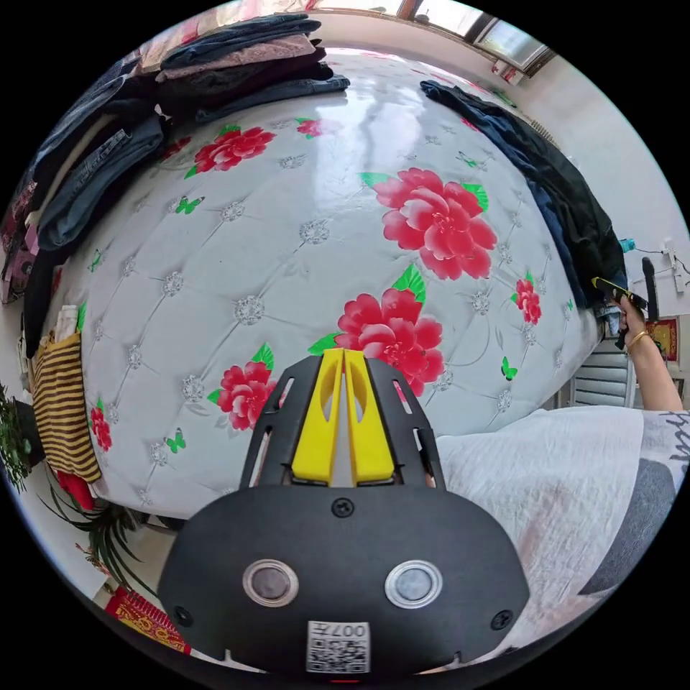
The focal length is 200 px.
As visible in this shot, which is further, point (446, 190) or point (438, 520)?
point (446, 190)

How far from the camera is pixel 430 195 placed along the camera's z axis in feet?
0.82

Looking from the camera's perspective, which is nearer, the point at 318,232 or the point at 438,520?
the point at 438,520

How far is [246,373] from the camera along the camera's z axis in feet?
0.72

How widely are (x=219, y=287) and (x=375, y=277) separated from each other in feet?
0.65

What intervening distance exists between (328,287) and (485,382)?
0.839 feet

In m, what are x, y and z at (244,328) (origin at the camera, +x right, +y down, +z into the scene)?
(-0.123, -0.027, 0.221)

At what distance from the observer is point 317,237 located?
23.0 cm

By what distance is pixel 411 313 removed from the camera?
24.3 cm

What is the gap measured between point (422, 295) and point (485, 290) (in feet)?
0.38

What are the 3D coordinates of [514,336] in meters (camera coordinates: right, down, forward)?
(0.272, -0.023, 0.262)

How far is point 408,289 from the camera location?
0.24 m

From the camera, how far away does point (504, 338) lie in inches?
10.22

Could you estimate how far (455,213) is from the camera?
25.4cm

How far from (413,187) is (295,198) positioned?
0.602 ft

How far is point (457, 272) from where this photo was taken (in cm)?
25.2

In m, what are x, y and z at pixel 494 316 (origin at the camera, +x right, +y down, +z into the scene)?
(0.226, -0.053, 0.258)

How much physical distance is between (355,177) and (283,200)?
11.4 centimetres

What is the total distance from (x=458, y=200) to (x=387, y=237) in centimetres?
17.5

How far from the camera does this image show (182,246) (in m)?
0.21
